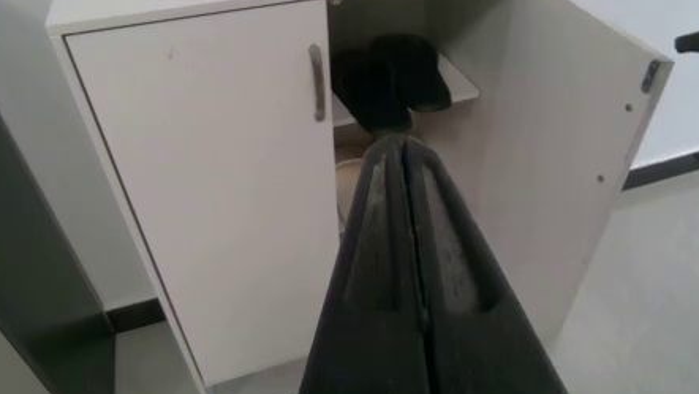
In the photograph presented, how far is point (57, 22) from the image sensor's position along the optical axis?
453 millimetres

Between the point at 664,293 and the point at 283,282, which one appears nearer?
the point at 283,282

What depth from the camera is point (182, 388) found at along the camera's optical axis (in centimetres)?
103.0

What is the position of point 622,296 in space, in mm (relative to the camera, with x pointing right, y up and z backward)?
(598, -218, -1164)

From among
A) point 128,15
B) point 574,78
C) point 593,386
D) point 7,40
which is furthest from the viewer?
point 593,386

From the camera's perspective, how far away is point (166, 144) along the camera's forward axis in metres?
0.561

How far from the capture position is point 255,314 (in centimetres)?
79.7

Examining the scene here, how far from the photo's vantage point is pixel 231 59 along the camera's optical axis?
1.707ft

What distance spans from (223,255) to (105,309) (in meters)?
0.509

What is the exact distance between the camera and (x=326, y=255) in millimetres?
757

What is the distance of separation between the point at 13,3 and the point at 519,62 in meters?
0.645

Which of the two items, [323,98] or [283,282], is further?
[283,282]

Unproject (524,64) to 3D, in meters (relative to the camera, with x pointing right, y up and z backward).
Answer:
(0.211, 0.161, -0.634)

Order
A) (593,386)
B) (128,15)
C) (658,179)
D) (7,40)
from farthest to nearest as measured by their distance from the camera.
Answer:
(658,179), (593,386), (7,40), (128,15)

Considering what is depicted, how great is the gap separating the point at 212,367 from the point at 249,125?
1.484ft

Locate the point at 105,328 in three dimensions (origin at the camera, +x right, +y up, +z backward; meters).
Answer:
(-0.470, -0.252, -1.041)

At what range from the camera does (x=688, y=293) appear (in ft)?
3.848

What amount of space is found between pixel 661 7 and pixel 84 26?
3.529ft

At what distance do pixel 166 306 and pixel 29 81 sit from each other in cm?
37.0

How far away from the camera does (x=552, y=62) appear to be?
0.590m

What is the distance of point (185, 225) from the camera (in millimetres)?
639

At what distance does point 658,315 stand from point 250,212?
94.7 centimetres

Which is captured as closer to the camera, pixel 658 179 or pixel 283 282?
pixel 283 282
